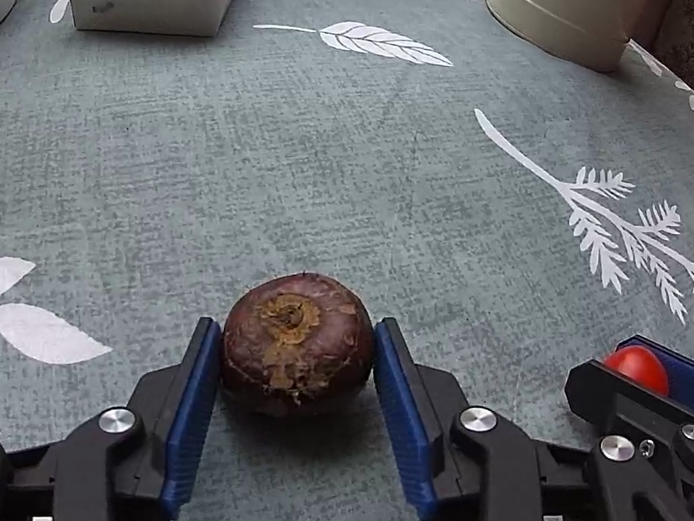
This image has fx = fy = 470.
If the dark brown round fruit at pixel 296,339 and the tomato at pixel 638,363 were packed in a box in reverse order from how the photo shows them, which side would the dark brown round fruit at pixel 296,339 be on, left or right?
right

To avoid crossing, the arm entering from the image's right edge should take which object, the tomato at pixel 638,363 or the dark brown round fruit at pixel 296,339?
the tomato

